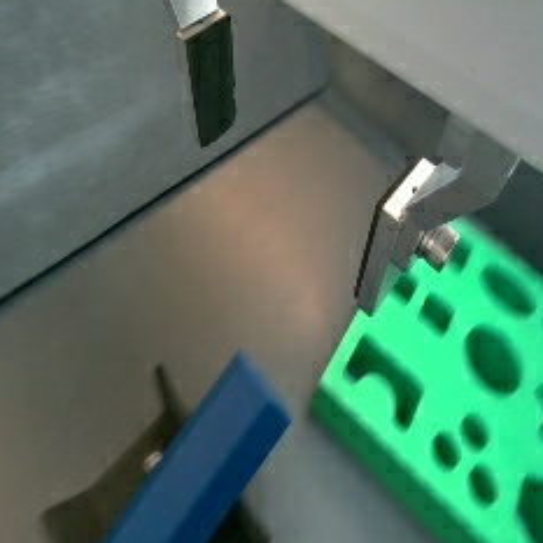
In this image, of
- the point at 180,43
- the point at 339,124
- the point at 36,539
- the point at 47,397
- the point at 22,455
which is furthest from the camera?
the point at 339,124

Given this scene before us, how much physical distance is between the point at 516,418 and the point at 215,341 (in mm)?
275

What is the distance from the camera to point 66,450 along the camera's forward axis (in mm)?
300

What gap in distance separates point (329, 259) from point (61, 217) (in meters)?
0.292

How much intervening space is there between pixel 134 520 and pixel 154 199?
0.286 metres

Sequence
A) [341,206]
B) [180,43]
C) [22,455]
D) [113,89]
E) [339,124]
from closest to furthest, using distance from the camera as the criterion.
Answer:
[180,43], [22,455], [113,89], [341,206], [339,124]

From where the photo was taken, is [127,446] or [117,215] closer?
[127,446]

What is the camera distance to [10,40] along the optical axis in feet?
1.128

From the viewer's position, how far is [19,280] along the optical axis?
0.352m

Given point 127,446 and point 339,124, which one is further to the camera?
point 339,124

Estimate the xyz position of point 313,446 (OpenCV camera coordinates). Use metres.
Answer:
(0.038, 0.119, 0.330)

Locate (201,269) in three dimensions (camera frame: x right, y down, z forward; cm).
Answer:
(-7.7, -0.2, 39.8)

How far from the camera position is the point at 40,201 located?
0.359 metres

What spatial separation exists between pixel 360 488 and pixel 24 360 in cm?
31.5

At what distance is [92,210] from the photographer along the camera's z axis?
0.386m

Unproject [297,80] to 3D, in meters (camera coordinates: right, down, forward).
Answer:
(0.038, -0.215, 0.542)

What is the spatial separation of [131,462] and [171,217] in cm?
20.8

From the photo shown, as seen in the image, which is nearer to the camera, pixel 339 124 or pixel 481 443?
pixel 481 443

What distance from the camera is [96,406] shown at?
0.319m

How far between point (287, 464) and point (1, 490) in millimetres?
229

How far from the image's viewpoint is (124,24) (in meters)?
0.402

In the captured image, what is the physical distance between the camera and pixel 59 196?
36.8 centimetres

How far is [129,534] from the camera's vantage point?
0.214 metres
